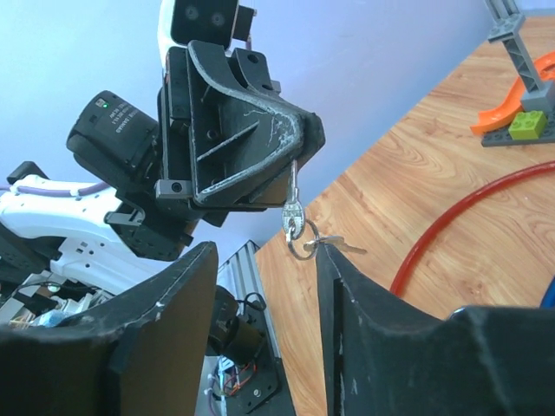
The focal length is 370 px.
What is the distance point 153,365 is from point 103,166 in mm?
239

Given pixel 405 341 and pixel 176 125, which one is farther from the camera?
pixel 176 125

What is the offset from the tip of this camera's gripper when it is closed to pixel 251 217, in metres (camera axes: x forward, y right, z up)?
(0.713, -0.055, -0.004)

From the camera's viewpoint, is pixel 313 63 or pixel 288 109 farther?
pixel 313 63

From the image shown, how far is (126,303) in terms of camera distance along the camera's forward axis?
8.5 centimetres

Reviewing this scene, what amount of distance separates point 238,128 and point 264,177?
0.038 m

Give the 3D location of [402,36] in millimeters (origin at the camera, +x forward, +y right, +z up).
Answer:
(747, 253, 347)

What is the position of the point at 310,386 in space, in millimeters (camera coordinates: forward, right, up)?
(495, 44, -237)

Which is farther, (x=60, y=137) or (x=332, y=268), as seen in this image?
(x=60, y=137)

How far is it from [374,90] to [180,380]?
0.778 metres

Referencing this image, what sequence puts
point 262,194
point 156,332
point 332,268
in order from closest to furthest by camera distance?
point 156,332 < point 332,268 < point 262,194

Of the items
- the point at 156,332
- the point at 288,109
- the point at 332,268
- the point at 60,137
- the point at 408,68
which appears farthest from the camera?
the point at 408,68

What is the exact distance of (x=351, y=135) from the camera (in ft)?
2.666

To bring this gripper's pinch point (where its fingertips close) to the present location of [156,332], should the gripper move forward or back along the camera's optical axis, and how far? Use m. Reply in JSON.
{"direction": "back", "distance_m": 0.070}

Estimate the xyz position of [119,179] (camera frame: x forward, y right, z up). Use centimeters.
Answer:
(28.8, -12.3, 2.2)

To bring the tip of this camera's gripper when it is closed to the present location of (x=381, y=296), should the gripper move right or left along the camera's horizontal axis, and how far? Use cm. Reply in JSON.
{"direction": "right", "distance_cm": 3.1}

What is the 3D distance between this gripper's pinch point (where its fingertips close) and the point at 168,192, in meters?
0.080

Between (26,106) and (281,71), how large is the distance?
47.7 cm

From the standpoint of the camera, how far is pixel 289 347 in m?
0.569

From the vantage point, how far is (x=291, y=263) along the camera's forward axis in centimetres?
70.8

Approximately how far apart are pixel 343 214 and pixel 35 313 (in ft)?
2.474

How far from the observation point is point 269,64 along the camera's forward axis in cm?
72.3

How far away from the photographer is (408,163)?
0.653m

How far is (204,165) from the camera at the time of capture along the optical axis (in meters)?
0.205

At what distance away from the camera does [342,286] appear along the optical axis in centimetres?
9.6

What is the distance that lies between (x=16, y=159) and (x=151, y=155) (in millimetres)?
584

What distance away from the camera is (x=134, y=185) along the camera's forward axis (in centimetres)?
29.3
